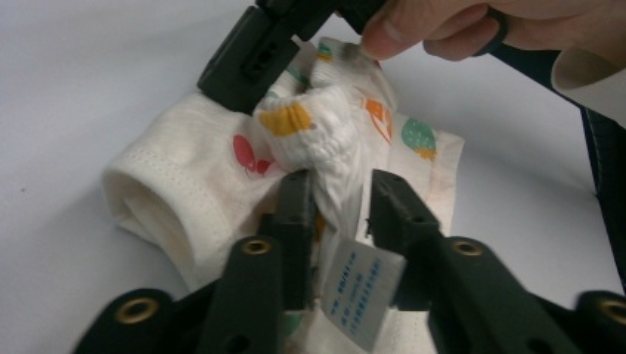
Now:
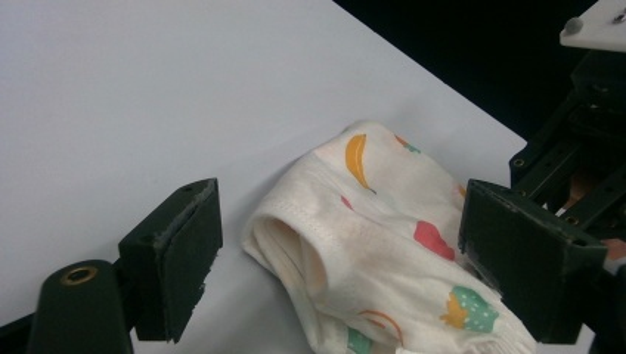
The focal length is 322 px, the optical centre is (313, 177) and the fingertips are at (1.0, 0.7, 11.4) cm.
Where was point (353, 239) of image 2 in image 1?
[238, 191]
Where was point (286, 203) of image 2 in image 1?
[142, 152]
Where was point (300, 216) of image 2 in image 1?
[159, 166]
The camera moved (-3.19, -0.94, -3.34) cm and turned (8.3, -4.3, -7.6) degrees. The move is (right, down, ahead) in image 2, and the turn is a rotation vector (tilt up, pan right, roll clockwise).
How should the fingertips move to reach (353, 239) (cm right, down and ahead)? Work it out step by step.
Match in image 1: (238, 191)
Lens distortion: small
Corrected for the turn = (238, 191) rotated by (-8.3, 4.3, 7.6) degrees = (258, 229)
Shift in x = 258 - 353 = -95 px
Pixels from centre = 258 - 313 = -55 px
Depth = (focal length * move right - pixels from centre * move ahead) / shift = (322 * (-3.19) - (-55) * (-3.34)) / (-95) = (-1027.18 - 183.7) / (-95) = -1210.88 / (-95) = 12.7 cm
Right of the camera = (x - centre x) * depth / focal length = (353 - 313) * 12.7 / 322 = 1.6 cm
Down from the camera = (y - centre y) * depth / focal length = (239 - 177) * 12.7 / 322 = 2.4 cm
Offset = (right, down, depth) - fingertips = (1.6, 2.4, 12.7) - (1.0, 0.7, 11.4) = (0.6, 1.7, 1.3) cm
Would the fingertips close on that exact spot? no
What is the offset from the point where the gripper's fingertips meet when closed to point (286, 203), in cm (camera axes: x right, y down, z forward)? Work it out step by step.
Match in image 1: (142, 152)
Lens distortion: small
Corrected for the turn = (142, 152) rotated by (-8.3, 4.3, 7.6) degrees = (174, 179)
Shift in x = 174 - 286 = -112 px
Pixels from centre = 174 - 313 = -139 px
Depth = (focal length * move right - pixels from centre * move ahead) / shift = (322 * (-3.19) - (-139) * (-3.34)) / (-112) = (-1027.18 - 464.26) / (-112) = -1491.44 / (-112) = 13.3 cm
Right of the camera = (x - centre x) * depth / focal length = (286 - 313) * 13.3 / 322 = -1.1 cm
Down from the camera = (y - centre y) * depth / focal length = (203 - 177) * 13.3 / 322 = 1.1 cm
Offset = (right, down, depth) - fingertips = (-1.1, 1.1, 13.3) - (1.0, 0.7, 11.4) = (-2.1, 0.4, 1.9) cm
Would the fingertips close on that exact spot? no
